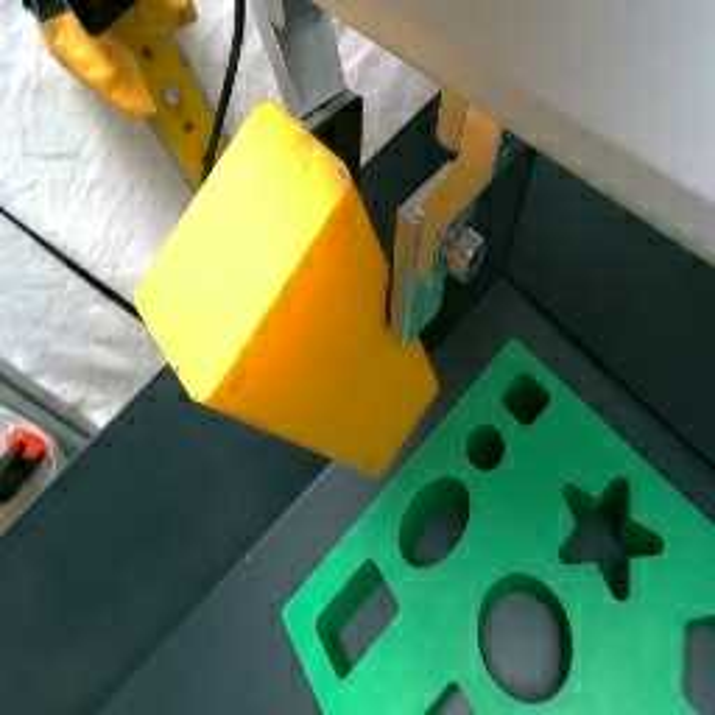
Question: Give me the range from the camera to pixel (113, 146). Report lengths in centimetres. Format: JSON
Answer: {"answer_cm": 31.7}

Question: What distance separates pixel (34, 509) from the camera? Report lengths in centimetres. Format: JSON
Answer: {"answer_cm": 29.4}

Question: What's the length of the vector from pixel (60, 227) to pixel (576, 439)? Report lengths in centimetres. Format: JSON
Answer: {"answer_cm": 37.6}

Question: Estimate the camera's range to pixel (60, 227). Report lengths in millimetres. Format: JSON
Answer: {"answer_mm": 310}

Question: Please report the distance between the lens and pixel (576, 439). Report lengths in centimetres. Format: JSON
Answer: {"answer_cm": 28.7}

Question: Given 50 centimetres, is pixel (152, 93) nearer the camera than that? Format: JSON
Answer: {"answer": true}

